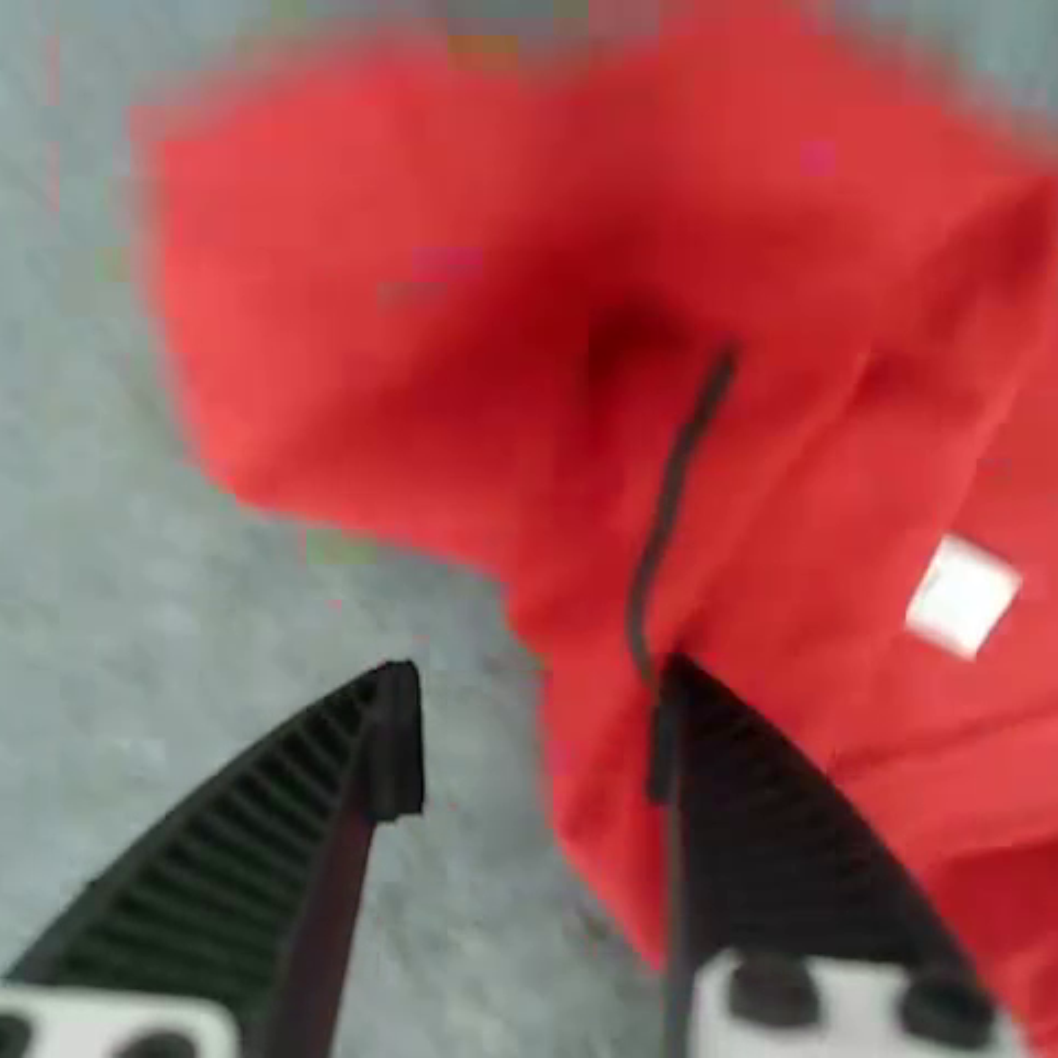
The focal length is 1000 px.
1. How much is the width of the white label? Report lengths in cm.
approximately 1.6 centimetres
